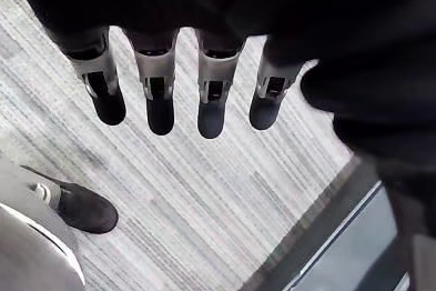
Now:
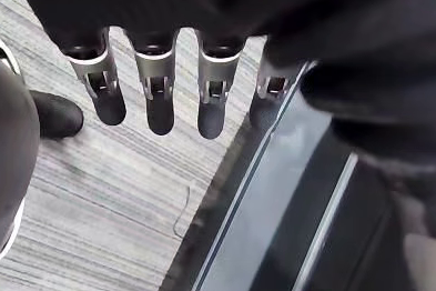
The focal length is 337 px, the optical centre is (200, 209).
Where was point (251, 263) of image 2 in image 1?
out of view
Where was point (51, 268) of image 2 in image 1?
out of view
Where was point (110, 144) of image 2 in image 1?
[133, 250]
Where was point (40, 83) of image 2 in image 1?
[90, 182]
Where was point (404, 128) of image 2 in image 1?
on the gripper
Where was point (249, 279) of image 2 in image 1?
out of view
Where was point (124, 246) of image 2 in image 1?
out of view
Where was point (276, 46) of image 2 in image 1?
on the gripper
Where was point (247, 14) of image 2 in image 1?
on the gripper
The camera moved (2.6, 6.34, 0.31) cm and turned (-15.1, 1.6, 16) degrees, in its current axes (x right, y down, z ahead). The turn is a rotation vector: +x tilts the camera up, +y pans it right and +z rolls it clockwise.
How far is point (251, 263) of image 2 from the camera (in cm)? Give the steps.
In image 1: out of view, so can't triangulate
Depth ≈ 58.4 cm
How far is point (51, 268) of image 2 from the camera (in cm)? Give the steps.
In image 1: out of view, so can't triangulate
Depth ≈ 58.6 cm
